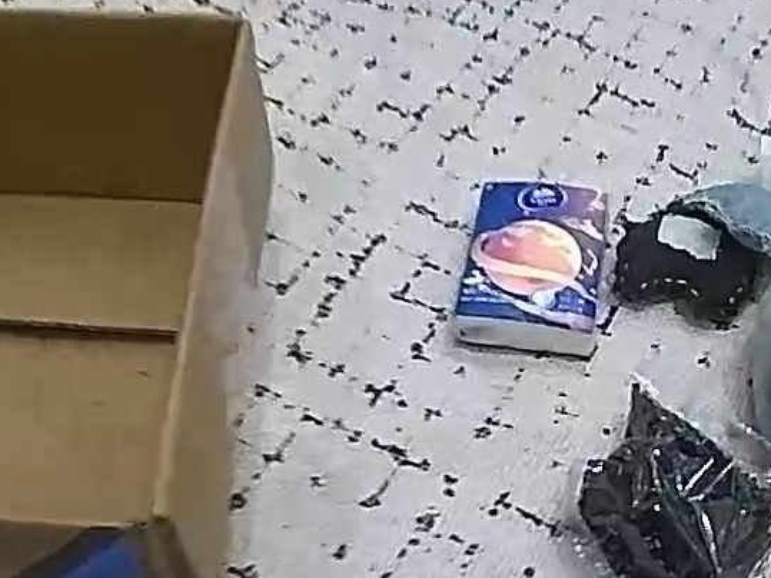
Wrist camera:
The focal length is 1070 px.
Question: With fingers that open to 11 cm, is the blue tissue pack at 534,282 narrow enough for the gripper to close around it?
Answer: yes

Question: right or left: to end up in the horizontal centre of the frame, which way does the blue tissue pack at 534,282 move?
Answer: left

